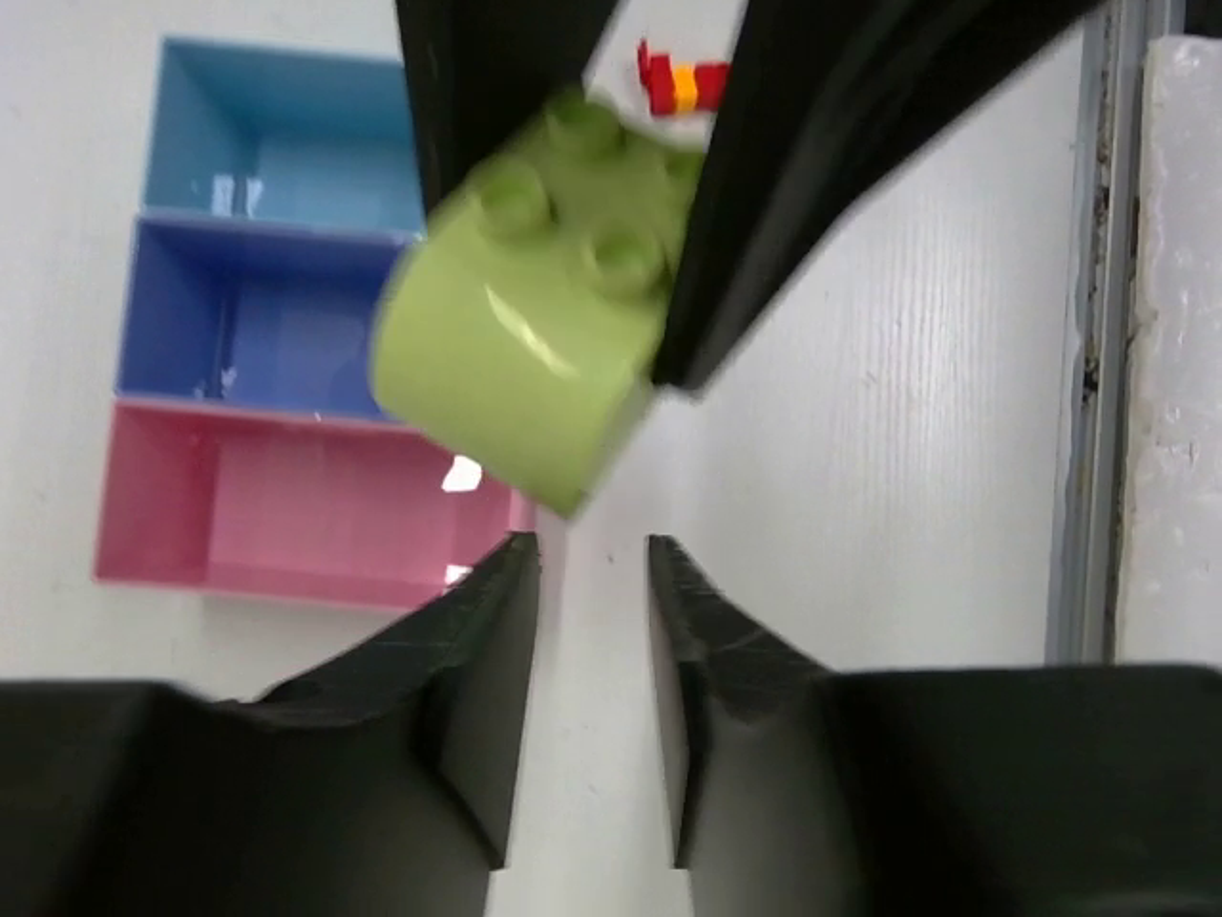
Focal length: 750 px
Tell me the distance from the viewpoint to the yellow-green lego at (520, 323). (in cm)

8 centimeters

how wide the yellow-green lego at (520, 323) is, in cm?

3 centimeters

